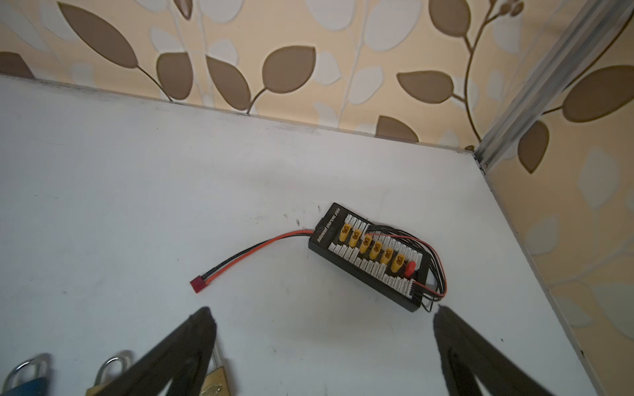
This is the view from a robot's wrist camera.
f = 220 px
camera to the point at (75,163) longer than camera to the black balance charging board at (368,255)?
yes
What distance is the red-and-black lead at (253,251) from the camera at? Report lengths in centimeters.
26.4 cm
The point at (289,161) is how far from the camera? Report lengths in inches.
14.7 in
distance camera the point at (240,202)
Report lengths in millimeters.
308 mm
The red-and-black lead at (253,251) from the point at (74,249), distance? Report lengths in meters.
0.190 m
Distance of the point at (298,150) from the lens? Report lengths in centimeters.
39.4 cm
